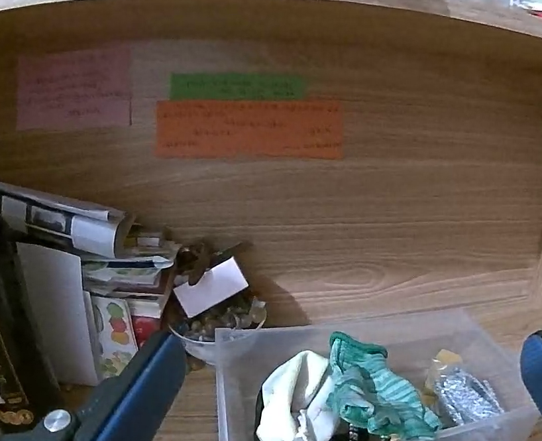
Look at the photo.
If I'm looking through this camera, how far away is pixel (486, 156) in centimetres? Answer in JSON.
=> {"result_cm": 46}
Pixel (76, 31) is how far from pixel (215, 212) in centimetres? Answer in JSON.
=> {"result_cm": 25}
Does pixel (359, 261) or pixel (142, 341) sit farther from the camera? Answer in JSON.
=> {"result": "pixel (359, 261)"}
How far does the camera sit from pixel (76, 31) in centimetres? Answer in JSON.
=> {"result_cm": 30}
